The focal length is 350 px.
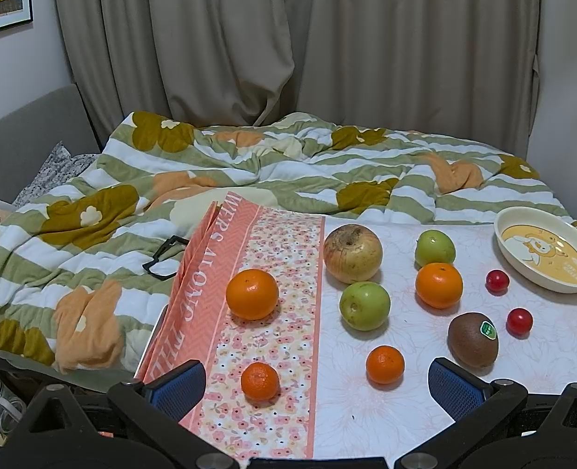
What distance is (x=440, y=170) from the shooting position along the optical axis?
3.281 feet

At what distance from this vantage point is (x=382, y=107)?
149.1cm

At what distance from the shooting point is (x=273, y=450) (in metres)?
0.26

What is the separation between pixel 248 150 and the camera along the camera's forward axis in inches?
46.37

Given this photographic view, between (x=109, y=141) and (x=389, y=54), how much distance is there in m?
1.17

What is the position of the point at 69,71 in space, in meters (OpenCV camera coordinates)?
(-1.091, -0.850, 1.343)

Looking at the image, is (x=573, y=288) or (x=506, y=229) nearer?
(x=573, y=288)

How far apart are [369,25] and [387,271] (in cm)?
127.6

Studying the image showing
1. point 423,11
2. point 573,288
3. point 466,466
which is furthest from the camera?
point 423,11

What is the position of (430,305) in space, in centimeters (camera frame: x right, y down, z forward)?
(16.8, 8.2, 38.1)

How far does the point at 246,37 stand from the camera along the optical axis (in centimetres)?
124.4

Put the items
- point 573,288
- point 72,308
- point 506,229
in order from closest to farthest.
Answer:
point 573,288, point 506,229, point 72,308

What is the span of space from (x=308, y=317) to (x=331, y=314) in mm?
26

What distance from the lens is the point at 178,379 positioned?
0.381 feet

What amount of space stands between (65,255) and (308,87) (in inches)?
45.81

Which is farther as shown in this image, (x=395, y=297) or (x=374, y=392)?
(x=395, y=297)

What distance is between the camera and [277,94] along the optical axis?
4.491 ft

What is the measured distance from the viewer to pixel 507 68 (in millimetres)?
1226

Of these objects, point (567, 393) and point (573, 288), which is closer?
point (567, 393)

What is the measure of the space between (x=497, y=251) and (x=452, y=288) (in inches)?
6.65

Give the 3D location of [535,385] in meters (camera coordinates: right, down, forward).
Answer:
(0.260, 0.151, 0.273)

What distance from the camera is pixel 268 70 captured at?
1.31 metres

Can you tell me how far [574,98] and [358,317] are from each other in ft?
4.29
